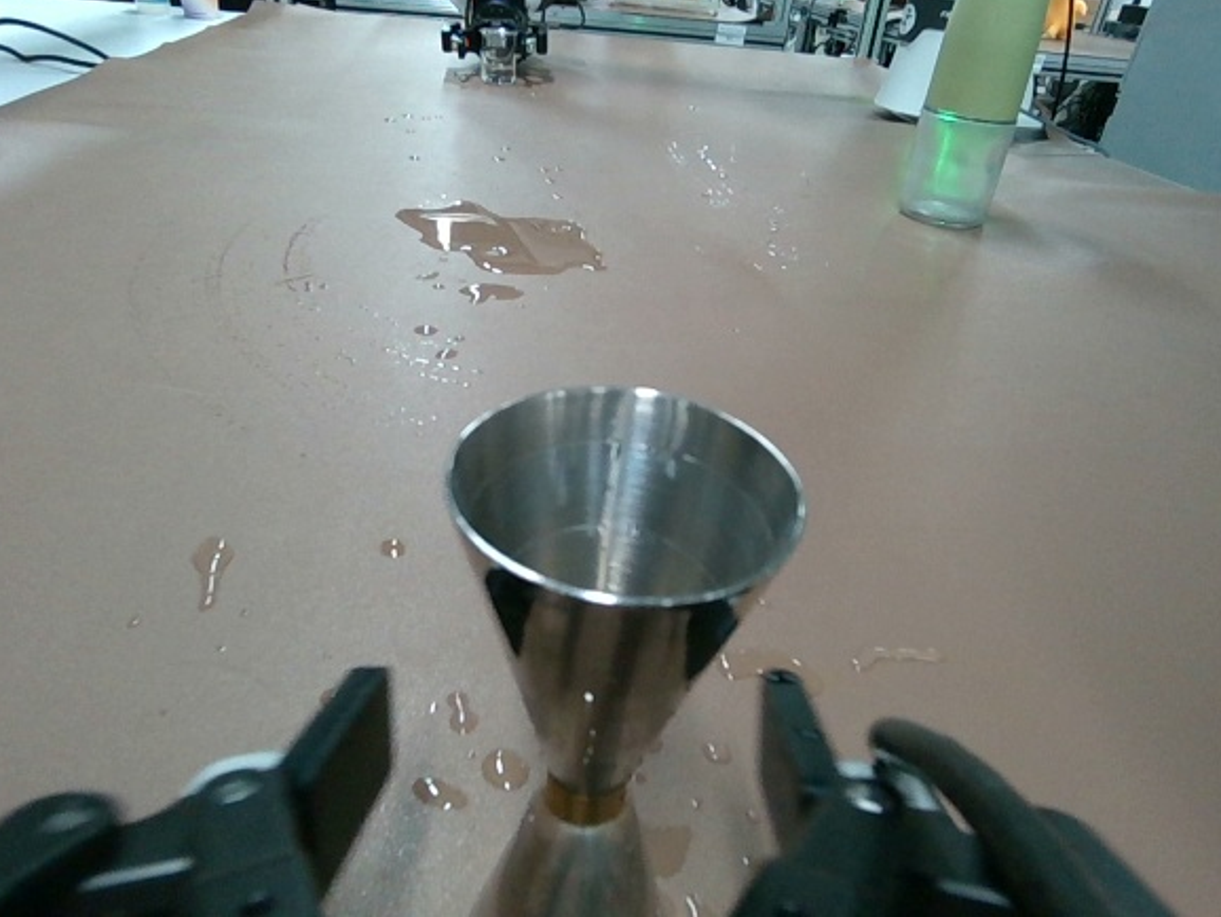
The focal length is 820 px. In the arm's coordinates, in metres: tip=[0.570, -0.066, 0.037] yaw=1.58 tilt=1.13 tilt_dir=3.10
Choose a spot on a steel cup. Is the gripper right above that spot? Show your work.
Steel cup: pixel (624, 579)
Where the gripper would land: (574, 728)
Gap right in the picture ≈ 0.007 m
Gap up in the picture ≈ -0.011 m, ignoring height (the point only appears above the landing spot because of the viewpoint)
Picture right, in the arm's axes = (cos(yaw), sin(yaw)) = (cos(1.58), sin(1.58)) = (-0.009, 1.000)
Picture up, in the arm's axes = (-sin(yaw), cos(yaw)) = (-1.000, -0.009)
Move = gap right × picture right + gap up × picture up = 0.007 × (-0.009, 1.000) + (-0.011) × (-1.000, -0.009) = (0.011, 0.007) m
Goal = tip + move = (0.570, -0.066) + (0.011, 0.007) = (0.581, -0.059) m
Distance to move = √(0.011² + 0.007²) = 0.013 m
Lined up (within 0.02 m)? 0.013 < 0.02, so yes
